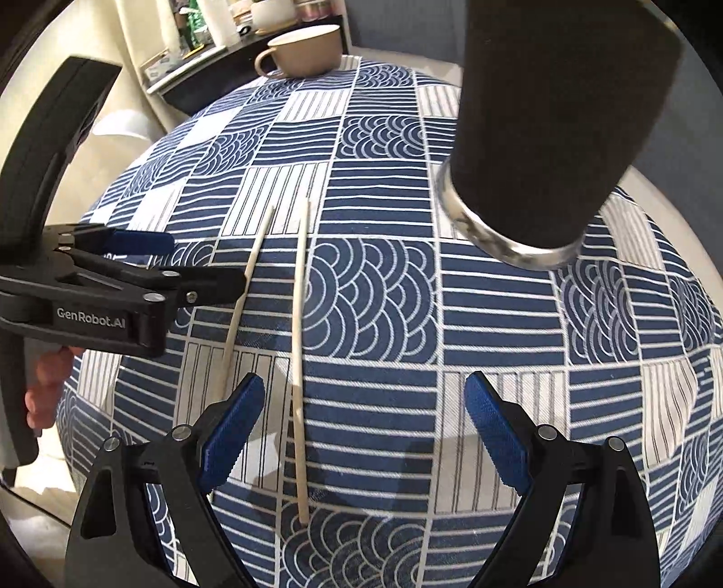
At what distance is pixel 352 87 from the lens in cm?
25.8

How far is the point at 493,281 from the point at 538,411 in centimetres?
7.7

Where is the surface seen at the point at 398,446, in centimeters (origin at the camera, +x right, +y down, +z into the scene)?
(1.8, 6.8, 11.6)

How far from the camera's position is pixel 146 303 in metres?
0.064

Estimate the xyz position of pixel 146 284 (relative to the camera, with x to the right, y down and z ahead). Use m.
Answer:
(-0.077, -0.006, 0.078)

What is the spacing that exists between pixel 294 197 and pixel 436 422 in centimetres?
16.8

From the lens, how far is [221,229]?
0.183 metres

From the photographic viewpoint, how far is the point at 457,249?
155mm

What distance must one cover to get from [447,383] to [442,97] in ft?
0.927

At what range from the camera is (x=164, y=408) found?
133 millimetres

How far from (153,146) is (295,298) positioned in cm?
38.6

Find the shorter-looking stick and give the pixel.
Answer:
(239, 298)

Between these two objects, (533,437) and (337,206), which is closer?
(533,437)

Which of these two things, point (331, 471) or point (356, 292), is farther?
point (356, 292)

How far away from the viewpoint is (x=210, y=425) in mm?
73

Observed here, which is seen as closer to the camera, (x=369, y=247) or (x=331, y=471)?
(x=331, y=471)

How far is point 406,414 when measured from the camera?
12.2 centimetres

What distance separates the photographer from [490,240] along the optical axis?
0.488 feet
